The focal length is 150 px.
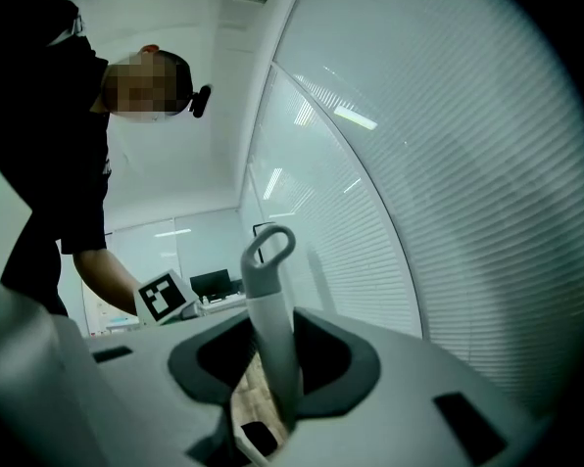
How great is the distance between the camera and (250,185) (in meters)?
1.756

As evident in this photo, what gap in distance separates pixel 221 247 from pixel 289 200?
1867 mm

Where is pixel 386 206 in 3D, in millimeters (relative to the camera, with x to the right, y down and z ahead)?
(323, -94, 462)

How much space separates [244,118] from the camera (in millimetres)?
1462

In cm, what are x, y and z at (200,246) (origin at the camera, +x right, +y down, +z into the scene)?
(-154.5, 21.1, 223.7)

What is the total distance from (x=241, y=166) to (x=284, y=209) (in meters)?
1.287

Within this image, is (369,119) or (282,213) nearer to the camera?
(369,119)

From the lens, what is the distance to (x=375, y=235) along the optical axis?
0.517 m

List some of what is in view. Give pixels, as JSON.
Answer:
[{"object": "slimmer grey looped handle", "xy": [268, 309]}]

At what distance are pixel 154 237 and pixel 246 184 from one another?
1.847 m

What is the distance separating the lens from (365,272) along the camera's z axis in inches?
23.07

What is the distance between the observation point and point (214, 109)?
1718 mm

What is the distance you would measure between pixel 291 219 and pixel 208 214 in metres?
2.065

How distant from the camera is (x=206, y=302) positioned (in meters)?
1.721

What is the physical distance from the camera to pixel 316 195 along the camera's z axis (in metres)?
0.772

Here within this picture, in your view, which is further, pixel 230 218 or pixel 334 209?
pixel 230 218

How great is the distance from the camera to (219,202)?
256.6 cm

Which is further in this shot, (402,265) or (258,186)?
(258,186)
